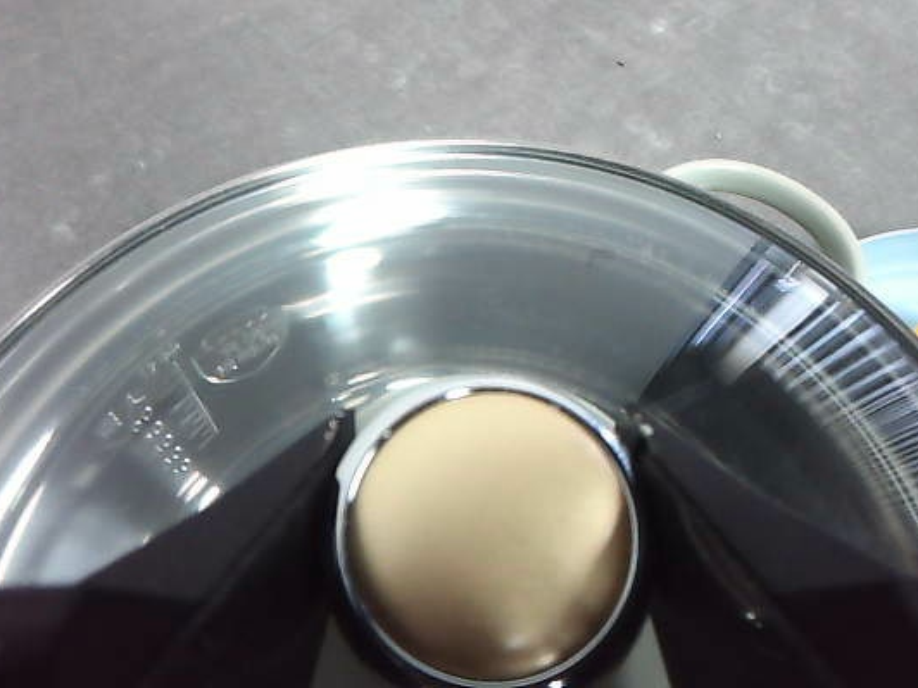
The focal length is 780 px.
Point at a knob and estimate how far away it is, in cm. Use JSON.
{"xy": [489, 535], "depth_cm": 9.6}
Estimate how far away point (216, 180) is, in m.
0.377
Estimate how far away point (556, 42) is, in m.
0.440
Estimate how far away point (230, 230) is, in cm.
19.6
